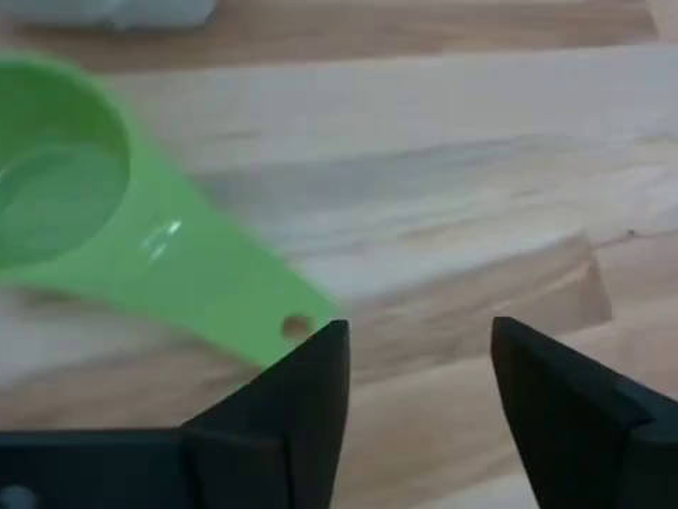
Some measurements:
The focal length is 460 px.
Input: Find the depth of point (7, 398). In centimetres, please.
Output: The depth of point (7, 398) is 15.2cm.
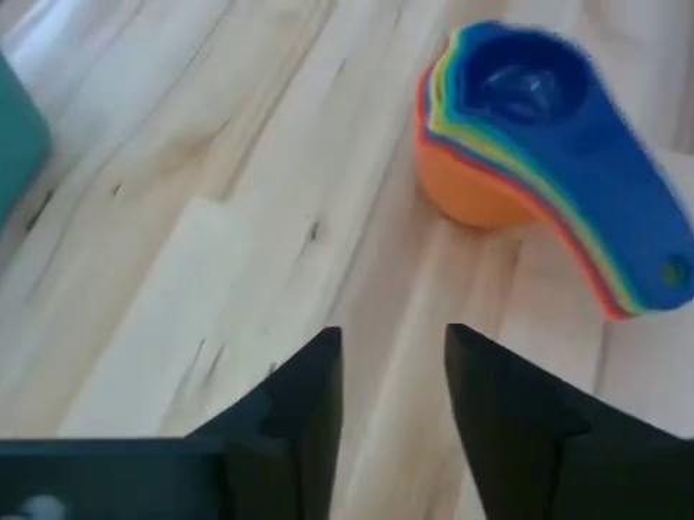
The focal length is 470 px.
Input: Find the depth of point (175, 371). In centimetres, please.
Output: The depth of point (175, 371) is 21.4cm.
